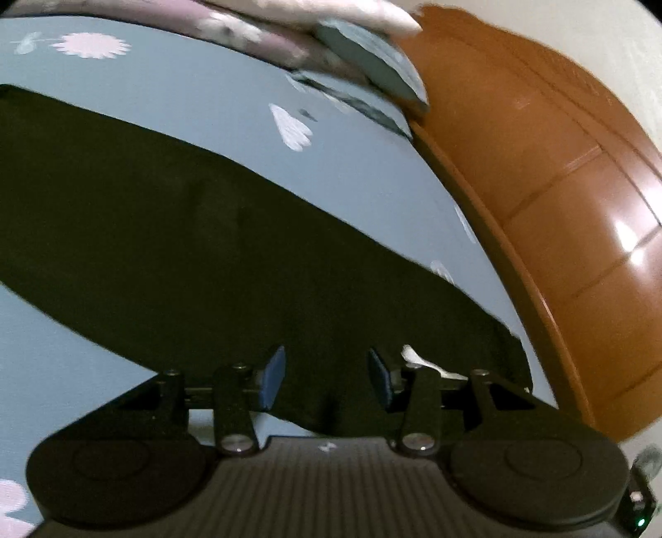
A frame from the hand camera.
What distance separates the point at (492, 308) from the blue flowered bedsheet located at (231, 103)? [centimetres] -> It comes to 57 centimetres.
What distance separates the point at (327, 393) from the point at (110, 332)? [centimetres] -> It comes to 16 centimetres.
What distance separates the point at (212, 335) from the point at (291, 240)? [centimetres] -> It comes to 13 centimetres.
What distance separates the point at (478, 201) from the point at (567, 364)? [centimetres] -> It comes to 46 centimetres.
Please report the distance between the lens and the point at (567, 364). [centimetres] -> Its depth is about 48 centimetres.
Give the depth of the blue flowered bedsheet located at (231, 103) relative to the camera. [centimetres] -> About 39 centimetres.
